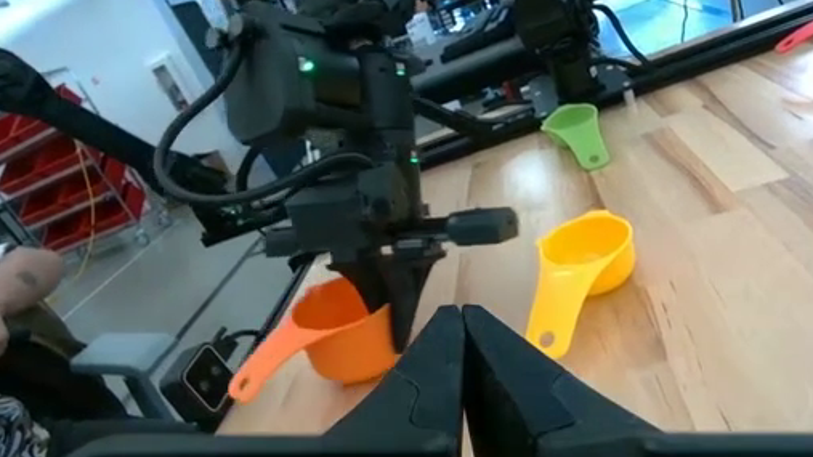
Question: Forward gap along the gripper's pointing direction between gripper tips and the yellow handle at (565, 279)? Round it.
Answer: Around 21 centimeters to go.

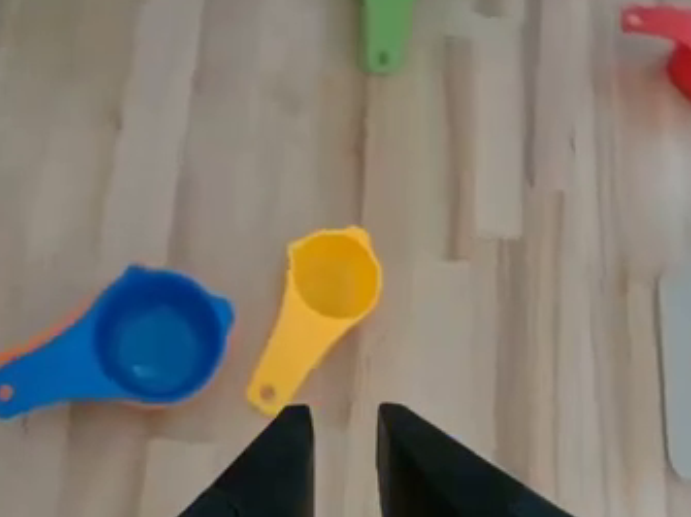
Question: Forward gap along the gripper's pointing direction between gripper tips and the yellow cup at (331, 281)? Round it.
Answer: Around 35 centimeters to go.

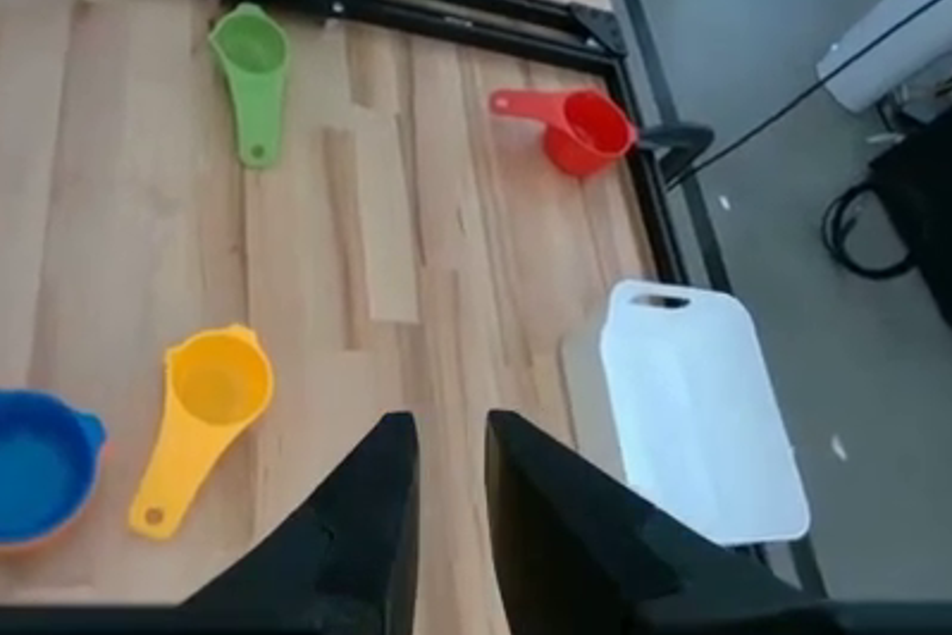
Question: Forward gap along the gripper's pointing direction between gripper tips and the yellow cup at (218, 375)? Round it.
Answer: Around 35 centimeters to go.

